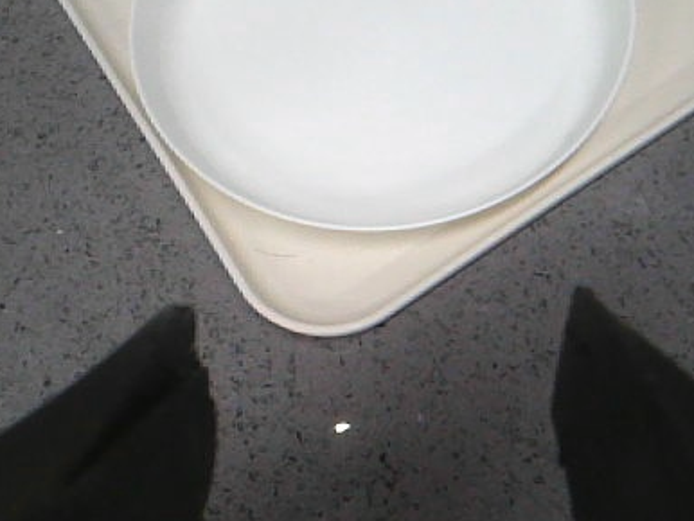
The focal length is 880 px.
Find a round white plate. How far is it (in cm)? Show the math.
Pixel: (383, 27)
Endpoints: (133, 26), (631, 26)
Size in pixels = 631 - 133 = 498 px
Actual size ≈ 17.9 cm
Depth = focal length · actual size / size in pixels = 880 · 17.9 / 498 = 31.6 cm
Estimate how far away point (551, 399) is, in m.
0.267
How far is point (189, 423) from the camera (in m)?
0.105
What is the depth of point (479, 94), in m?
0.318
